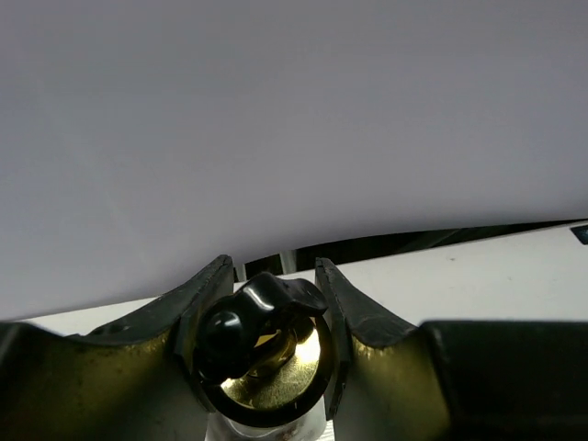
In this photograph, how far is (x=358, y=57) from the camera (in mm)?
312

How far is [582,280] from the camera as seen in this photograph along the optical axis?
0.505 m

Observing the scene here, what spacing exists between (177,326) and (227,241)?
421 mm

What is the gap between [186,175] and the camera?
0.387 meters

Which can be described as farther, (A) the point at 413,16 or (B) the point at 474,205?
(B) the point at 474,205

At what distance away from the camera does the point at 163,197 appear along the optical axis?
405 mm

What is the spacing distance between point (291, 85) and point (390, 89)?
0.097 m

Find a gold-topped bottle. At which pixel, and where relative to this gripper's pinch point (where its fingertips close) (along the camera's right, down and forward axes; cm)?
(266, 372), offset (0.0, 2.4, -5.0)

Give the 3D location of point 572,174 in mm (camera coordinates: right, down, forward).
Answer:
(393, -69, 490)

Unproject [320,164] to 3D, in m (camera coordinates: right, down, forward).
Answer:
(0.038, -0.067, 0.411)

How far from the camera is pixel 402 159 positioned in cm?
42.6

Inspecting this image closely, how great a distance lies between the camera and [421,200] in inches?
19.60

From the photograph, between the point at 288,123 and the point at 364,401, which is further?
the point at 288,123

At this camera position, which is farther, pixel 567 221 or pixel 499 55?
pixel 567 221

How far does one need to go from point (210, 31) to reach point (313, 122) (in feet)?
0.427

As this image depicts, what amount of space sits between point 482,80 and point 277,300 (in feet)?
1.189

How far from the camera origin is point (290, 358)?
0.333 feet

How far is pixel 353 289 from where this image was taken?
0.105m
